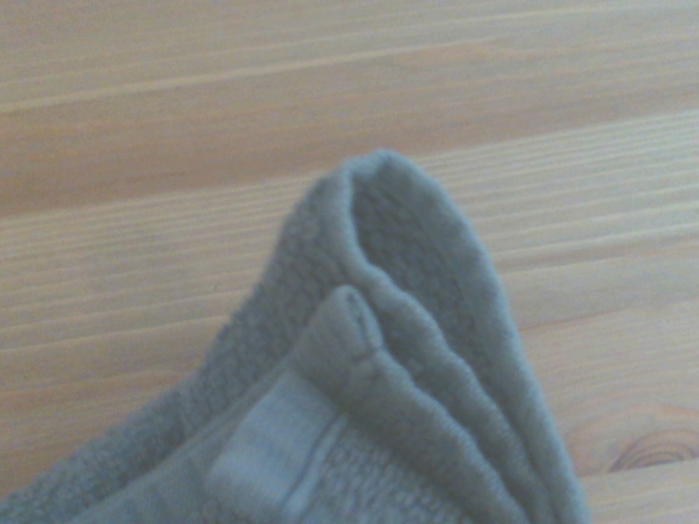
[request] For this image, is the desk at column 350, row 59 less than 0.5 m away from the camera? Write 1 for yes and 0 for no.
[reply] 1
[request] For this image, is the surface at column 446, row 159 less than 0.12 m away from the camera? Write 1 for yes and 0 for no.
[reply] 0
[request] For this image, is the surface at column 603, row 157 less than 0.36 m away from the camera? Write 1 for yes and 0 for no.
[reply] 1
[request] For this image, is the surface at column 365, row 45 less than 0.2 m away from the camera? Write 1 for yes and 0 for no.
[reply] 0
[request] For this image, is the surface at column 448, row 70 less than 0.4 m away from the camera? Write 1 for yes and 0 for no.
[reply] 1
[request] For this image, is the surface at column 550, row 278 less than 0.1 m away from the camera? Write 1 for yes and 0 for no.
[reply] 0
